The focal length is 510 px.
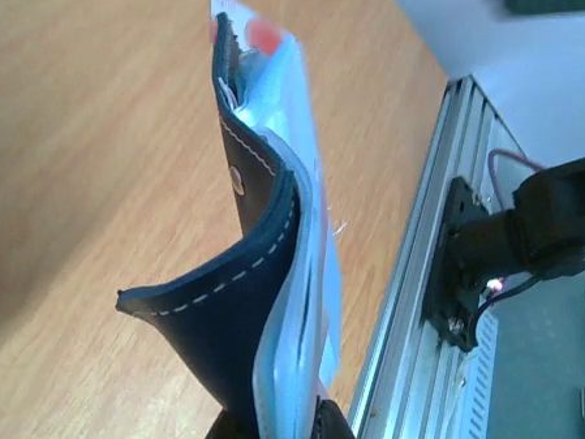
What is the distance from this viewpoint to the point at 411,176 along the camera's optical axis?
52.1 centimetres

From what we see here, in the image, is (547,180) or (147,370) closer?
(147,370)

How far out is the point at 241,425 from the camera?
3.05 inches

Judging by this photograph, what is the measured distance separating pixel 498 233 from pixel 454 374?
5.30 inches

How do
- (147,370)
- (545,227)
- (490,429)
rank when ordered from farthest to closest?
1. (490,429)
2. (545,227)
3. (147,370)

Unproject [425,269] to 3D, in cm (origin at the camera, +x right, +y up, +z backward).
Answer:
(12.4, -4.7, -47.7)

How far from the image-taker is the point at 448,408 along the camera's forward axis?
431 mm

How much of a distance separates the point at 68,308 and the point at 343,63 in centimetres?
35.5

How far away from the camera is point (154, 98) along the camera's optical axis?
32.1 cm

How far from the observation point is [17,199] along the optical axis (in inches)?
9.49

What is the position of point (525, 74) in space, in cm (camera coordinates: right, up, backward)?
(31.1, 19.2, -69.9)

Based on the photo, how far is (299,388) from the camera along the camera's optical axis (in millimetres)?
75

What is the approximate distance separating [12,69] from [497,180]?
578 millimetres

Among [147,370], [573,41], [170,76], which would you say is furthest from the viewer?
[573,41]

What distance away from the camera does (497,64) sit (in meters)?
0.701

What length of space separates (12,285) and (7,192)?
0.150 ft

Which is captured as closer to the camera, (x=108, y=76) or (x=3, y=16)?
(x=3, y=16)

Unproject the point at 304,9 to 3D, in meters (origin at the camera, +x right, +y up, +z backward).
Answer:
(0.010, 0.191, -0.476)

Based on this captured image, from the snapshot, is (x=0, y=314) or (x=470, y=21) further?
(x=470, y=21)

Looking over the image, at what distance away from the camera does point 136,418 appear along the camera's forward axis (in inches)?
9.70

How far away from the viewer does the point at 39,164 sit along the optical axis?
25.5cm

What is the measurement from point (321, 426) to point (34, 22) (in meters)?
0.285

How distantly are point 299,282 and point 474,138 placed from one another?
2.090 ft
